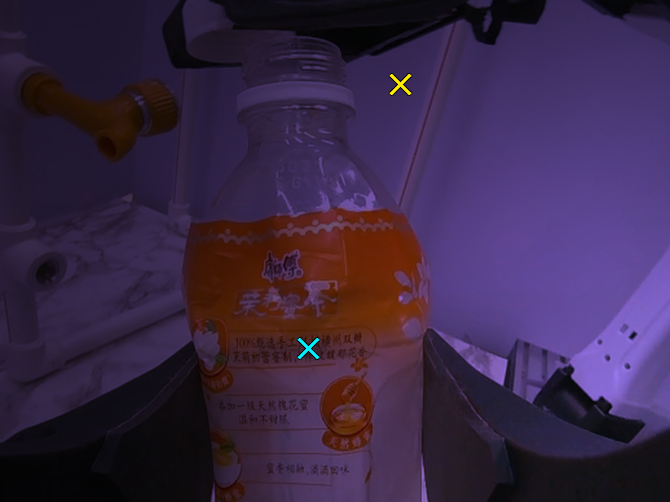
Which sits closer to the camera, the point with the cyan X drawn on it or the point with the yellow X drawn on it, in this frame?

the point with the cyan X drawn on it

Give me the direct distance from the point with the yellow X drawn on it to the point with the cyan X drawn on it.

roughly 683 mm

